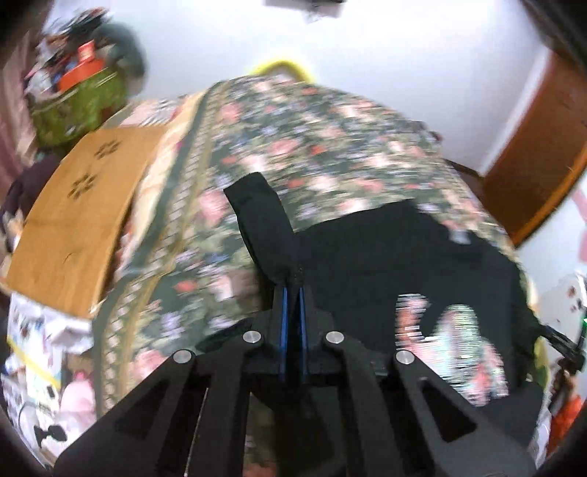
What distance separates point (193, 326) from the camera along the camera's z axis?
0.661 ft

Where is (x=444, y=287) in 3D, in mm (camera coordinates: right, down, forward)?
(174, 59, 216)

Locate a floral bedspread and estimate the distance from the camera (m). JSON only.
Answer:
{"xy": [293, 128], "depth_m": 0.476}

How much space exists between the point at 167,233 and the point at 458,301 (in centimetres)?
38.8

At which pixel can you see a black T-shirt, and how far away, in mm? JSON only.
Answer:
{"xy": [385, 250], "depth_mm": 234}

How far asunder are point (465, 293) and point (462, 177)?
2155 millimetres

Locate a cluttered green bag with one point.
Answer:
(76,106)

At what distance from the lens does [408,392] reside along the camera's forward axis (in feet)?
0.151

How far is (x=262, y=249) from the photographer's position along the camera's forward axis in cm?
14.6

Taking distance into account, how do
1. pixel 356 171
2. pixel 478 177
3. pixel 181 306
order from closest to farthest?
pixel 181 306 < pixel 356 171 < pixel 478 177

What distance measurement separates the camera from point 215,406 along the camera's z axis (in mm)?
44

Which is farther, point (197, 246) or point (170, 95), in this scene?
point (170, 95)

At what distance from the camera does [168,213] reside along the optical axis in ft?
0.956

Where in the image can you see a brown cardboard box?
(80,219)

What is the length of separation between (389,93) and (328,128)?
1.124m

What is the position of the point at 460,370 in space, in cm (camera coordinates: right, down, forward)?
(17.2, 13.9, 15.3)

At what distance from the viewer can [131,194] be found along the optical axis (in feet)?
1.115

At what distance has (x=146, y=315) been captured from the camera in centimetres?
18.8

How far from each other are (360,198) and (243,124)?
1.092ft

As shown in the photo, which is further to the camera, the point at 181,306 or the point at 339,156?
the point at 339,156

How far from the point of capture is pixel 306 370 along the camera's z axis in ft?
0.210
